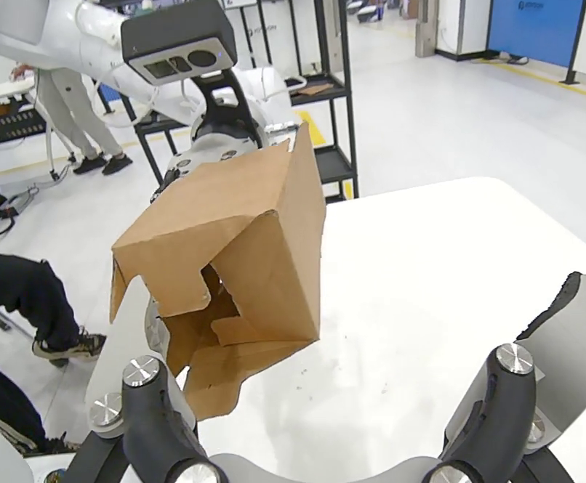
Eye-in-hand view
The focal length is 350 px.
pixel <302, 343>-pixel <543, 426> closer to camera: Pixel <543, 426>
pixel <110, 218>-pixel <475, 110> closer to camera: Pixel <110, 218>
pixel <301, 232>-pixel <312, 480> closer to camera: Pixel <301, 232>
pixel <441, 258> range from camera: 19 inches
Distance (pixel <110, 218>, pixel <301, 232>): 100 inches
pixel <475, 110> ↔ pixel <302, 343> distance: 130 inches
